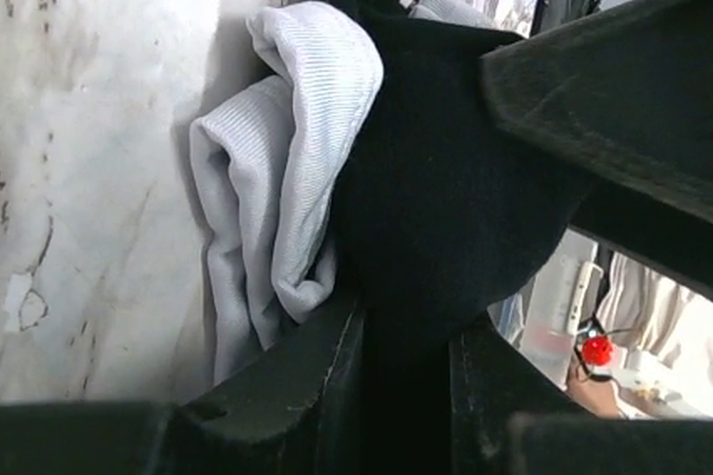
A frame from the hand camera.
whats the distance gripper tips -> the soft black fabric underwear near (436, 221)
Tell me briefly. Approximately 3.9 cm.
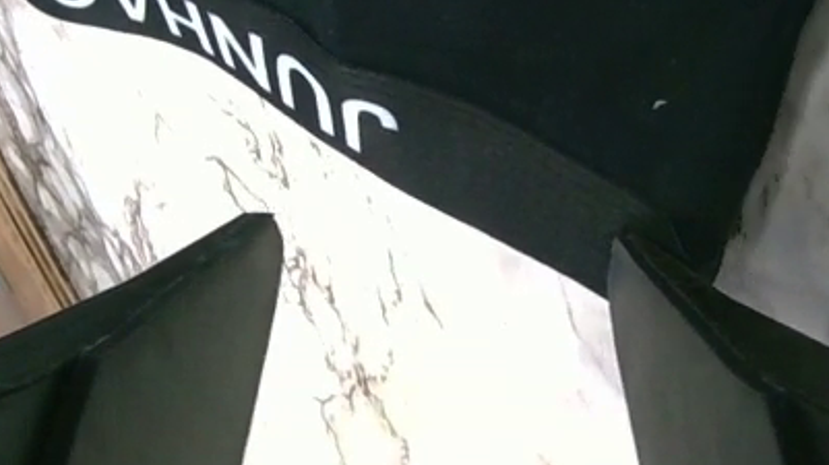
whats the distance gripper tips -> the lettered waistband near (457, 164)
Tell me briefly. Approximately 2.0 cm.
